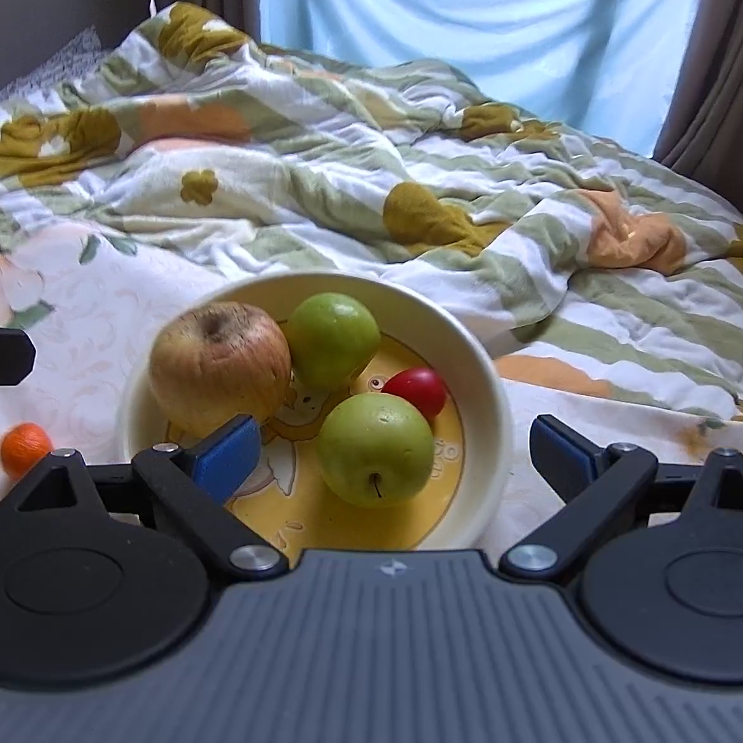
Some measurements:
For the green apple near (376, 444), the width is 5.1 cm.
From where the picture was taken, the cherry tomato near (418, 387) is about 24.3 cm away.
